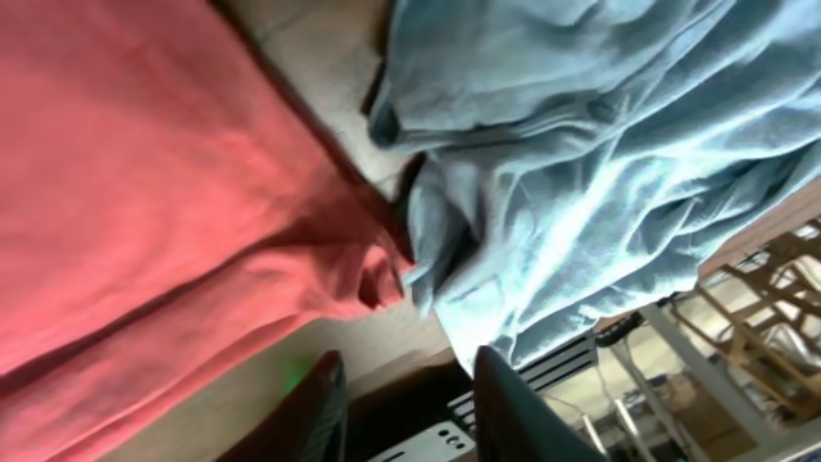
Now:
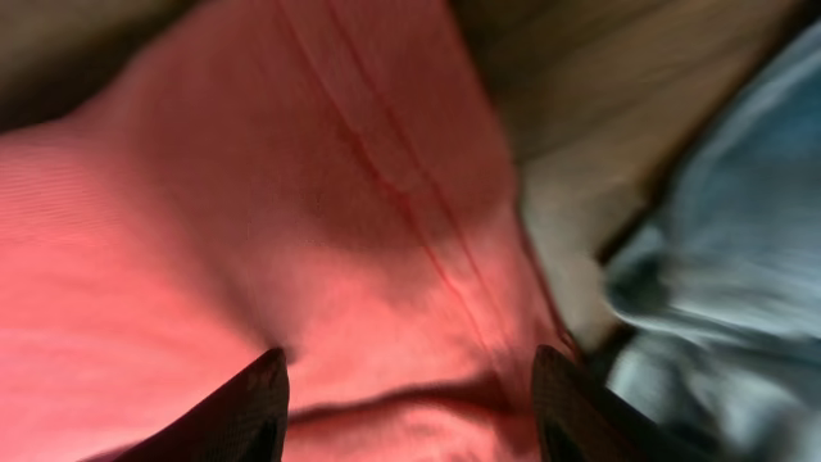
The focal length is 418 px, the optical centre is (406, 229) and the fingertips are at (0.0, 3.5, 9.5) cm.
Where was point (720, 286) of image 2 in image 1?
[420, 103]
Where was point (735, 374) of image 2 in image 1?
[451, 167]
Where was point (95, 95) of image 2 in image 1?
out of view
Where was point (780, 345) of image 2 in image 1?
[465, 136]
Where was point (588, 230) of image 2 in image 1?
[349, 90]
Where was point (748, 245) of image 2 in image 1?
[427, 66]
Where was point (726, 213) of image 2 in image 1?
[414, 47]
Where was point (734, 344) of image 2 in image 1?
[444, 145]
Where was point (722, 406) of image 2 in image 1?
[453, 193]
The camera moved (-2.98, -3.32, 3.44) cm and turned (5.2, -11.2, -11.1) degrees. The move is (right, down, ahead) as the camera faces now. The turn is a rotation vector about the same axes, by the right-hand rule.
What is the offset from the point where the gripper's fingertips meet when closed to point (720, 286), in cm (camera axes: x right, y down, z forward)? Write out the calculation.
Match in image 1: (420, 103)
Lens distortion: small
Without the rotation = (420, 103) rotated by (-5.2, 11.2, 11.1) degrees = (523, 153)
Disparity in x = 523 − 720 = -197 px
Pixels from centre = 523 − 406 = 117 px
Depth = (focal length × move right − pixels from centre × move ahead) / disparity = (418 × (-2.98) − 117 × 3.44) / (-197) = (-1245.64 − 402.48) / (-197) = -1648.12 / (-197) = 8.4 cm
Right of the camera = (x − centre x) × depth / focal length = (720 − 406) × 8.4 / 418 = 6.3 cm
Down from the camera = (y − centre y) × depth / focal length = (286 − 229) × 8.4 / 418 = 1.1 cm
Offset = (right, down, depth) − fingertips = (6.3, 1.1, 8.4) − (0.0, 3.5, 9.5) = (6.3, -2.4, -1.1) cm
Between the fingers? no
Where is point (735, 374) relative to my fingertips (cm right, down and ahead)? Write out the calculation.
Match in image 1: (451, 167)
Lens distortion: small
Without the rotation = (451, 167) rotated by (-5.2, 11.2, 11.1) degrees = (543, 222)
Disparity in x = 543 − 735 = -192 px
Pixels from centre = 543 − 406 = 137 px
Depth = (focal length × move right − pixels from centre × move ahead) / disparity = (418 × (-2.98) − 137 × 3.44) / (-192) = (-1245.64 − 471.28) / (-192) = -1716.92 / (-192) = 8.9 cm
Right of the camera = (x − centre x) × depth / focal length = (735 − 406) × 8.9 / 418 = 7.0 cm
Down from the camera = (y − centre y) × depth / focal length = (374 − 229) × 8.9 / 418 = 3.1 cm
Offset = (right, down, depth) − fingertips = (7.0, 3.1, 8.9) − (0.0, 3.5, 9.5) = (7.0, -0.4, -0.6) cm
Between the fingers? no
